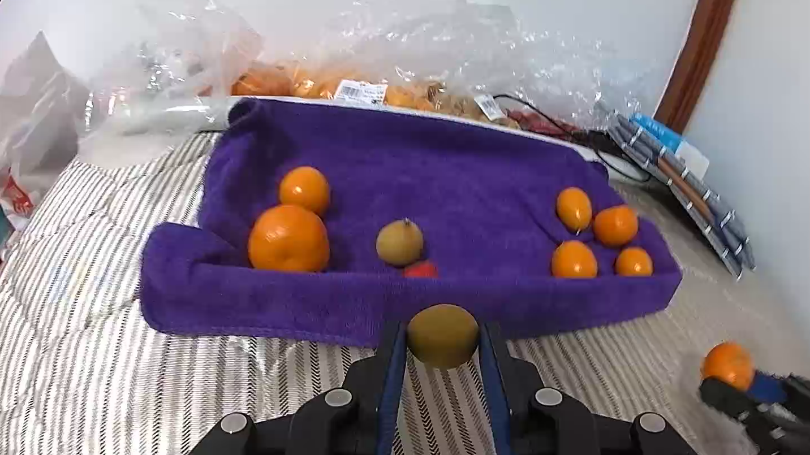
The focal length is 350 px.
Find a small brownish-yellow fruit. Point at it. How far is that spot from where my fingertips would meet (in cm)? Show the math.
Where the fingertips would meet: pixel (441, 333), depth ~ 13.1 cm
Small brownish-yellow fruit: pixel (442, 334), depth ~ 11.2 cm
Forward = object depth - fingertip depth = 11.2 - 13.1 = -1.9 cm
Right of the fingertips ~ 0.0 cm
Down from the fingertips ~ -0.5 cm
Straight-line distance = sqrt(forward**2 + right**2 + down**2) = sqrt((-1.9)**2 + 0.0**2 + (-0.5)**2) = 2.0 cm
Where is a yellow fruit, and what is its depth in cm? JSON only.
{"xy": [574, 206], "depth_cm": 27.9}
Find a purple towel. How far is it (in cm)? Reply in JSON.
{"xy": [479, 191], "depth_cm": 29.3}
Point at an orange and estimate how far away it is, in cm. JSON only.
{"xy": [288, 239], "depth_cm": 15.1}
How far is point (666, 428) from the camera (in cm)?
5.8
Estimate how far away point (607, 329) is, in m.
0.217
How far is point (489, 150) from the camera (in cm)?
33.9
